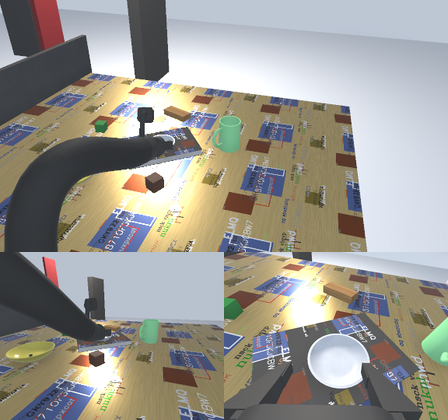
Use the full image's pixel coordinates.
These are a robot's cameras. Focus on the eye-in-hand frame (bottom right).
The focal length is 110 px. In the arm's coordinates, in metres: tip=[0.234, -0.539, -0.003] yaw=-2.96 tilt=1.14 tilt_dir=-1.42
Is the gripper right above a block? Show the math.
Block: at (231, 308)
Where the gripper would land if lowered straight down: (326, 374)
Gap right in the image ≈ -0.195 m
Gap up in the image ≈ 0.123 m
Image right, in the arm's axes = (cos(yaw), sin(yaw)) = (cos(-2.96), sin(-2.96)) = (-0.984, -0.181)
Image up, in the arm's axes = (-sin(yaw), cos(yaw)) = (0.181, -0.984)
Move = gap right × image right + gap up × image up = -0.195 × (-0.984, -0.181) + 0.123 × (0.181, -0.984) = (0.214, -0.086) m
New position = tip + move = (0.234, -0.539) + (0.214, -0.086) = (0.448, -0.625) m
Distance to move = √(0.214² + (-0.086)²) = 0.231 m
Lined up (within 0.02 m)? 0.231 ≥ 0.02, so no
